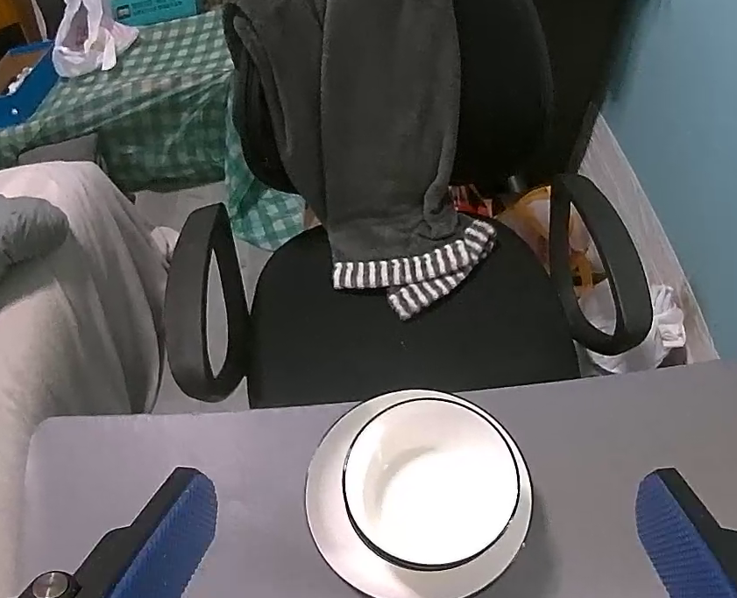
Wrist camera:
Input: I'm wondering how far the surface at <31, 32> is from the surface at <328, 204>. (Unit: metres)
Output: 1.735 metres
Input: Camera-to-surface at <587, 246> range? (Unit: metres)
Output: 0.988 metres
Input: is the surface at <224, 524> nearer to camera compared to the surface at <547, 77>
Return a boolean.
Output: true
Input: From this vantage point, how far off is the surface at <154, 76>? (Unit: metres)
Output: 1.280 metres
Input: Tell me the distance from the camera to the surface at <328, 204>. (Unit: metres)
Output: 0.786 metres
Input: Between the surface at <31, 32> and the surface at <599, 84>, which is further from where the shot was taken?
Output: the surface at <31, 32>
